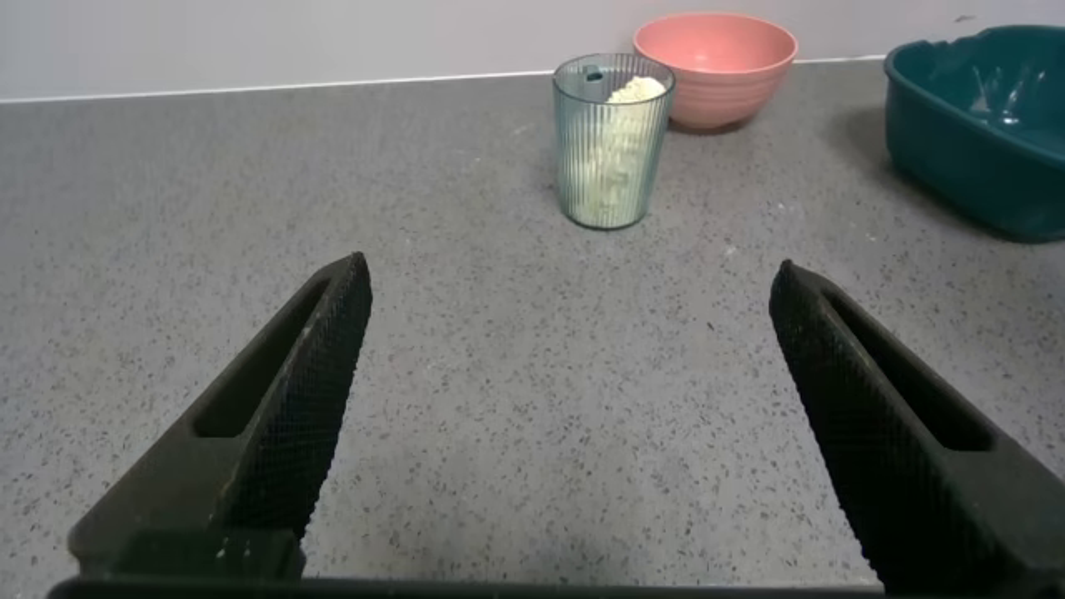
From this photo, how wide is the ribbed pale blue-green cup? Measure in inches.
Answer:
About 2.9 inches
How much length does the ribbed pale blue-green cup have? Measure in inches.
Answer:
About 5.1 inches
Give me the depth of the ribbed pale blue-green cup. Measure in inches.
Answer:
About 14.2 inches
